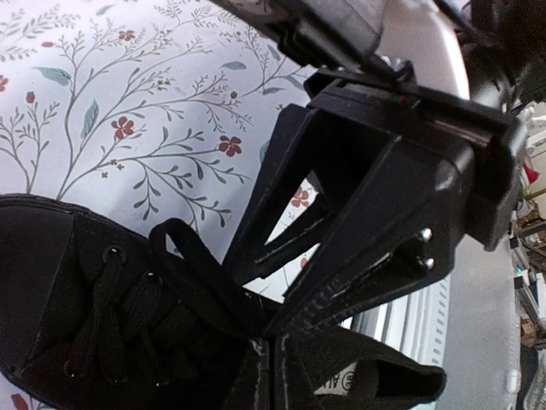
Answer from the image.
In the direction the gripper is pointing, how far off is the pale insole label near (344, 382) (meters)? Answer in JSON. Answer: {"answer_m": 0.027}
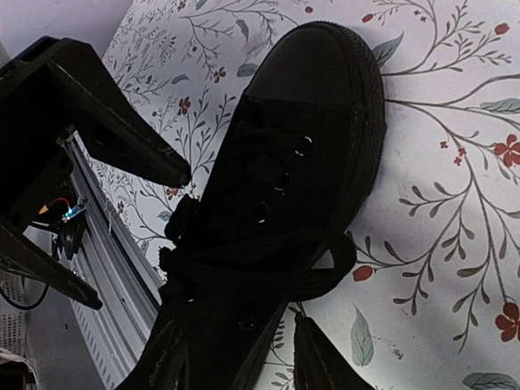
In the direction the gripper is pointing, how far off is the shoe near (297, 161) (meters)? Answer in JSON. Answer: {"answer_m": 0.050}
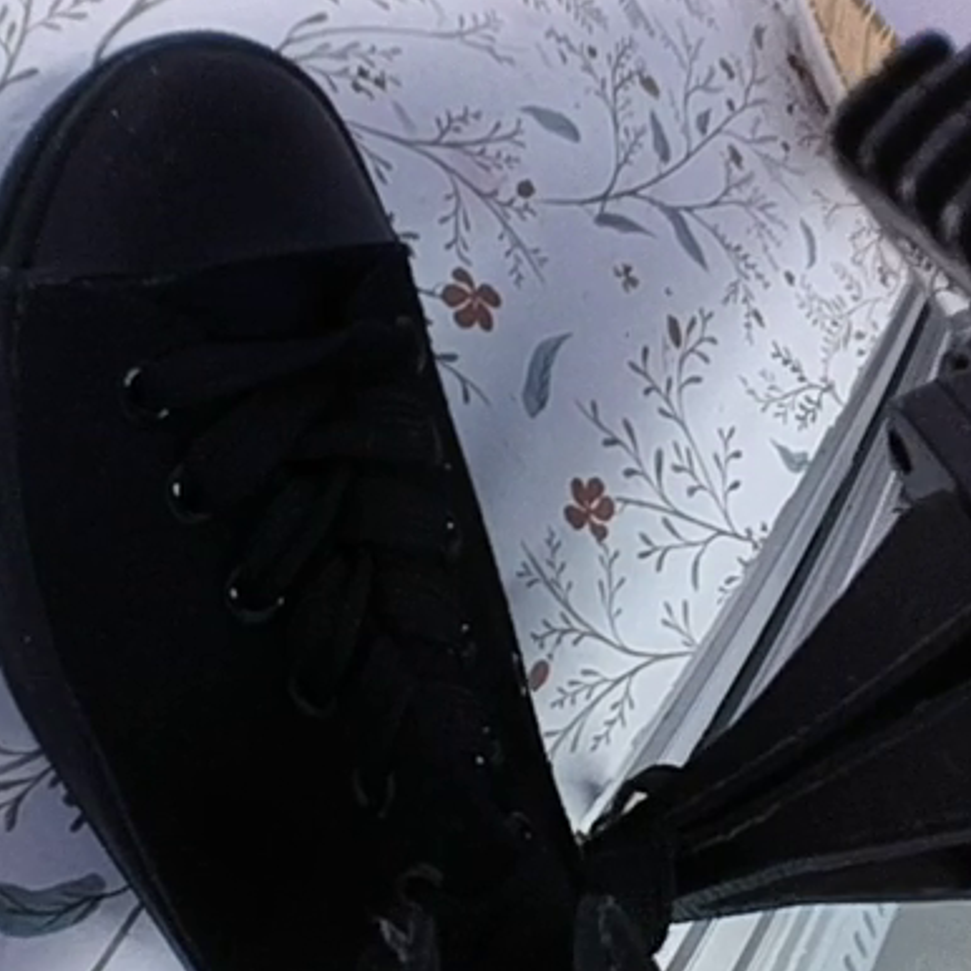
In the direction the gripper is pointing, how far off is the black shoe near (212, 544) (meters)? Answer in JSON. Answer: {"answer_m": 0.040}
